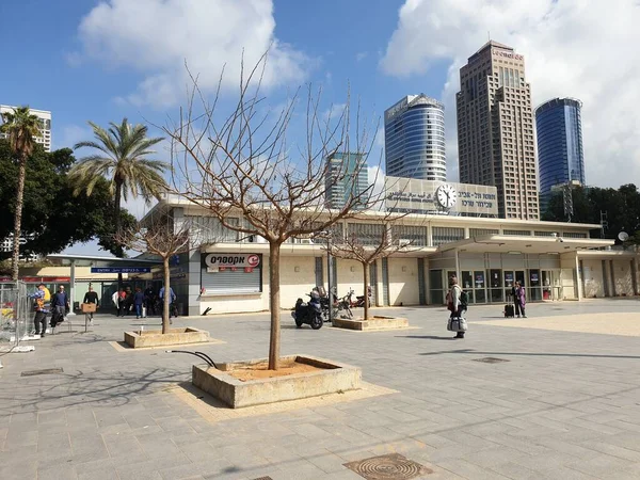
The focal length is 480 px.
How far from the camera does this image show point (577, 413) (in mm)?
5766

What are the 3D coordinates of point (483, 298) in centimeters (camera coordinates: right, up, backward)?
(1154, -410, -3353)

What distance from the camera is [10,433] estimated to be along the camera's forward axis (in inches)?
215

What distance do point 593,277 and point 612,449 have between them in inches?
1657

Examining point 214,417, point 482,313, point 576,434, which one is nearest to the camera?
point 576,434

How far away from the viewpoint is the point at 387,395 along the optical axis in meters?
6.93

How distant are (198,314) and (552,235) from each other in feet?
96.7

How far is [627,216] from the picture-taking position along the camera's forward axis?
4938cm

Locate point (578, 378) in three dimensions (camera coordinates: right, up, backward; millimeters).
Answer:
(4280, -2286, -7875)

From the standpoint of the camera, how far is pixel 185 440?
16.6 ft

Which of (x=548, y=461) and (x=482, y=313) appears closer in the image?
(x=548, y=461)

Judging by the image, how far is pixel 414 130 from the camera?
16.1 meters

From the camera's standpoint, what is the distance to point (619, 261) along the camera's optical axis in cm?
4288

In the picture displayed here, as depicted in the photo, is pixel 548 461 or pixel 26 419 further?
pixel 26 419

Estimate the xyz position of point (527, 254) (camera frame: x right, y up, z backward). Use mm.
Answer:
(15503, -1076, -35562)

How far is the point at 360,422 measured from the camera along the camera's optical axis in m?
5.58

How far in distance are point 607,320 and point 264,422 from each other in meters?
17.9

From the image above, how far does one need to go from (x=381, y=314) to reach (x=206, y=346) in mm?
13925

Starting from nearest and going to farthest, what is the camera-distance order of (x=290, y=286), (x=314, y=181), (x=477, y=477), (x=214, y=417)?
1. (x=477, y=477)
2. (x=214, y=417)
3. (x=314, y=181)
4. (x=290, y=286)

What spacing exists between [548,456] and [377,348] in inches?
306

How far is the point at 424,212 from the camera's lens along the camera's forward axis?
1329 inches

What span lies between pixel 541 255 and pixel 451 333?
24835 millimetres

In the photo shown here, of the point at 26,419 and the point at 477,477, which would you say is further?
the point at 26,419
